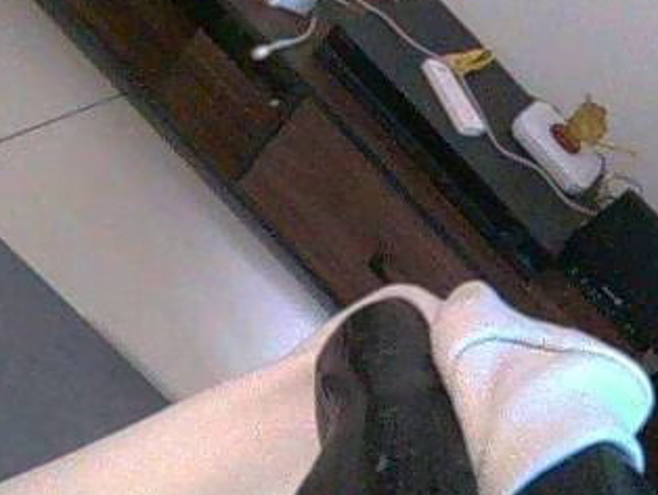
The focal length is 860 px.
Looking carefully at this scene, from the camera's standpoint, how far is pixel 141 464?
11.8 centimetres

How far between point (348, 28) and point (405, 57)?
3.37 inches

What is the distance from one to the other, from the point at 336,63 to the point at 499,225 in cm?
27.9

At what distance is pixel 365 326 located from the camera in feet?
0.313

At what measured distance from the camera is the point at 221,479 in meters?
0.112

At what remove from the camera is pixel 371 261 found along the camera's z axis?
3.476 feet

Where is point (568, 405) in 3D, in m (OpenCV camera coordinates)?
(0.021, 0.014, 0.072)

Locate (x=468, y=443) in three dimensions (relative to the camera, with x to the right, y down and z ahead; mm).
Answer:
(12, 17, 73)

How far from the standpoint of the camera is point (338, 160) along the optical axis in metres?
1.029

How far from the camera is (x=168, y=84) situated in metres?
1.131

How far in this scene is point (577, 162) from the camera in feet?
3.702

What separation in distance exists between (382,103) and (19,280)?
53.6 centimetres

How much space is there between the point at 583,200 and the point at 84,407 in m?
0.761

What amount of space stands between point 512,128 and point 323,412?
3.520 ft

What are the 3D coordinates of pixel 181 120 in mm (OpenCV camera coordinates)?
(-189, -164, 1126)

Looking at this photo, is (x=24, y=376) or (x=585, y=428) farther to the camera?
(x=24, y=376)

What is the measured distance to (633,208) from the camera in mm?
1068

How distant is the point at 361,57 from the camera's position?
1028mm

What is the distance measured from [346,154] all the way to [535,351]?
0.947 meters

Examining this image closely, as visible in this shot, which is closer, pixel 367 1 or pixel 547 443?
pixel 547 443

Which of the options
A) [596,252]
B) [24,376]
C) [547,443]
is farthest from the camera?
[596,252]

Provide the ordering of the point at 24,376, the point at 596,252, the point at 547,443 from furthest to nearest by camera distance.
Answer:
the point at 596,252 → the point at 24,376 → the point at 547,443
